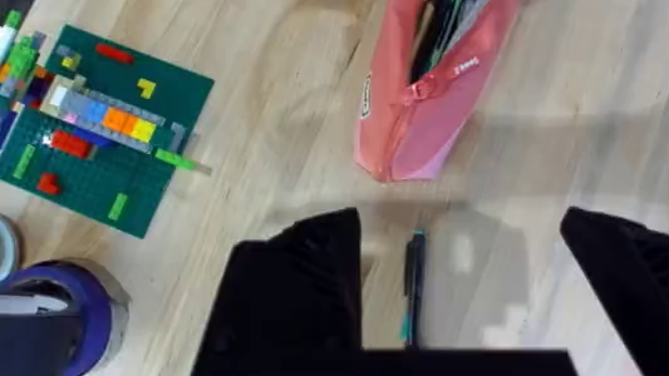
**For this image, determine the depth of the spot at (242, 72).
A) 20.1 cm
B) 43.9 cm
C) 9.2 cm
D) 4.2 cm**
B

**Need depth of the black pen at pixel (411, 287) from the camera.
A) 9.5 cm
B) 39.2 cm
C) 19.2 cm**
B

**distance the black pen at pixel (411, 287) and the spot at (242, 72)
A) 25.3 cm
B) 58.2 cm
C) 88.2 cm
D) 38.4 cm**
A

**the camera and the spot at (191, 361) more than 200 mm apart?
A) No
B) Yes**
B

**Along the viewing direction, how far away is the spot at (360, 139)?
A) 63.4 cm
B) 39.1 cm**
B

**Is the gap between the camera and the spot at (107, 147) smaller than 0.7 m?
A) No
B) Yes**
B

